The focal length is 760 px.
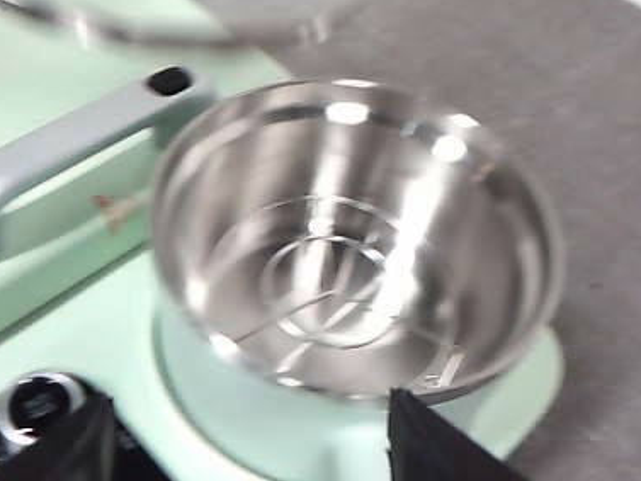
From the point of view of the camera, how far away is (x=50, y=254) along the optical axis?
33.0 cm

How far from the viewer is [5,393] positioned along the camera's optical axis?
0.981 ft

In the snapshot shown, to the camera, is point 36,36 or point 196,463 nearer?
point 196,463

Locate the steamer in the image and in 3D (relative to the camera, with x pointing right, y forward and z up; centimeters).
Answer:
(356, 237), at (1.6, 35.9, 0.2)

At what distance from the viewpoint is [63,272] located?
0.340m

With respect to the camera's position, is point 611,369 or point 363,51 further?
point 363,51

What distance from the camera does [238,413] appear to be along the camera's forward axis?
0.283 meters

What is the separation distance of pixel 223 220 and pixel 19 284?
0.093m

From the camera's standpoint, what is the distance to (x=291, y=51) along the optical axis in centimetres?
57.8

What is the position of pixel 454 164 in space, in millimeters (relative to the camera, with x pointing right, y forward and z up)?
(57, 336, 33)

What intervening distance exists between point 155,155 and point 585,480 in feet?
0.882

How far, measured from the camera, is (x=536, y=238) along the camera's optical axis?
0.309m

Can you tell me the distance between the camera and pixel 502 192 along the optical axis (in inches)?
12.78

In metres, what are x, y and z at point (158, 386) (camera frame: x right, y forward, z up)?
(-0.071, 0.333, -0.064)

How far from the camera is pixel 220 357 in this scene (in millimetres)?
258

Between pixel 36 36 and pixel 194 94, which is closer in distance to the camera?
pixel 194 94

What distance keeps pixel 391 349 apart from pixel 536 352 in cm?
8.3

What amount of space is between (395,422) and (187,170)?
0.210 m
